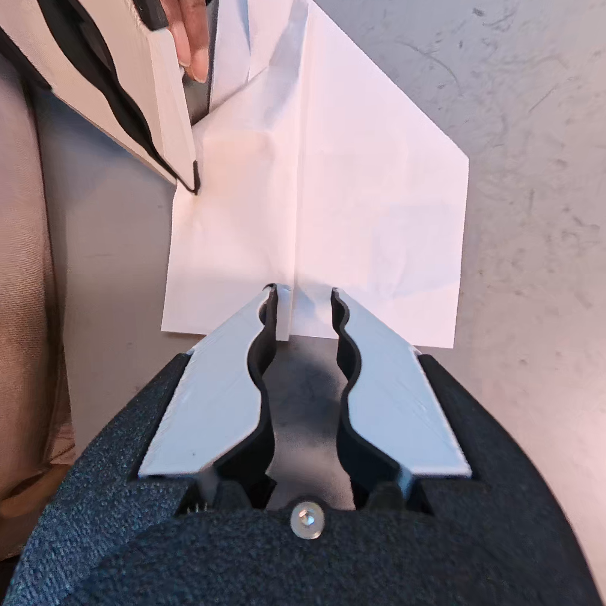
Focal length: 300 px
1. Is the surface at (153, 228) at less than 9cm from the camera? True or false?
False
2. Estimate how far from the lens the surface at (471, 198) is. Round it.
15cm
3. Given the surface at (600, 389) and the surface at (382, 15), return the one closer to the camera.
The surface at (600, 389)
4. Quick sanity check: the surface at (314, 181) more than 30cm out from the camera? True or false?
False
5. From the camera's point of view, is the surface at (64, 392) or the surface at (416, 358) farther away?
The surface at (64, 392)
